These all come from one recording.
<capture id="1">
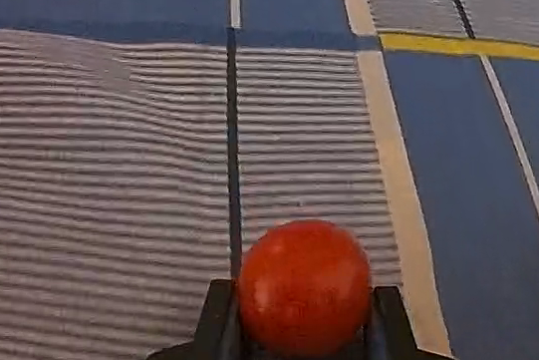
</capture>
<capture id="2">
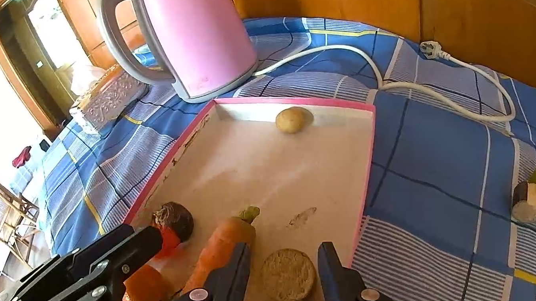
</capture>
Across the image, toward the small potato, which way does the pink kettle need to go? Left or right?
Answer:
right
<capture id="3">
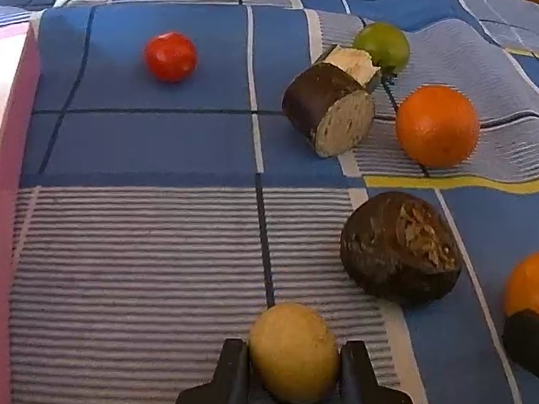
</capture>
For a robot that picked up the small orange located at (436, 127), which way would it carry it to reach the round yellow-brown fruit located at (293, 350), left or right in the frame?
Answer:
left
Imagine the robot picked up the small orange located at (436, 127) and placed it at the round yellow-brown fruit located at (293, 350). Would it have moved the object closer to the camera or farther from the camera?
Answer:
closer
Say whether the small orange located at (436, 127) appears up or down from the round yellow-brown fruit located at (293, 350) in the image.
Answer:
up
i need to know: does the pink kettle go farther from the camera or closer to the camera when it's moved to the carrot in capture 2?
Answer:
closer
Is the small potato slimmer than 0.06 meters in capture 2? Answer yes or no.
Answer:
Yes.
